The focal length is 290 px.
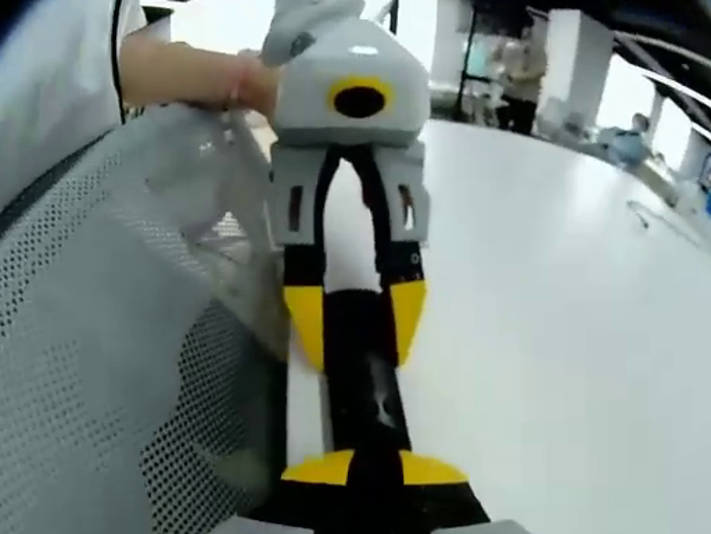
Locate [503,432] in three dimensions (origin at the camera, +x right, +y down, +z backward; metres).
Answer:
(0.082, 0.089, -0.128)

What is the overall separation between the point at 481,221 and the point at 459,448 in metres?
0.239

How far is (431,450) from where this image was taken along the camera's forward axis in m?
0.125

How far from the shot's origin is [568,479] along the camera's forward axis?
0.099 m

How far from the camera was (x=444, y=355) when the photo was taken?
0.557 feet

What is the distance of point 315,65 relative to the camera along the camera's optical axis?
0.103 m

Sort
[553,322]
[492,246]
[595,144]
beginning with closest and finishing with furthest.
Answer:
1. [553,322]
2. [492,246]
3. [595,144]

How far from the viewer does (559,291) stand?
215mm

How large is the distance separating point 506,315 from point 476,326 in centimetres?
3.0

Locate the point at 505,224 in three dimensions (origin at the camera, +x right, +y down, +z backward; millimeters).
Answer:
(165, -53, -296)

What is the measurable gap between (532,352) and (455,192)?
236mm

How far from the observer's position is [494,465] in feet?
0.376

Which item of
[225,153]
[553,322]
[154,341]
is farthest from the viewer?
[225,153]

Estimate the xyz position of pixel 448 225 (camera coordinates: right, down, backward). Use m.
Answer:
(0.093, -0.044, -0.285)

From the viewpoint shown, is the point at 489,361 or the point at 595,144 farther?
the point at 595,144

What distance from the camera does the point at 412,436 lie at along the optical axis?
0.131 meters

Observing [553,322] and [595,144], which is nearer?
[553,322]

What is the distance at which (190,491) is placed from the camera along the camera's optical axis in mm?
108

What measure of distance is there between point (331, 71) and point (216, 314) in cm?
17.6

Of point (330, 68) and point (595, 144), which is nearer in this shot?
point (330, 68)

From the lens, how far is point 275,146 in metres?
0.156

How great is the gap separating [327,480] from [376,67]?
0.154 metres

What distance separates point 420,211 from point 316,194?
5.8cm
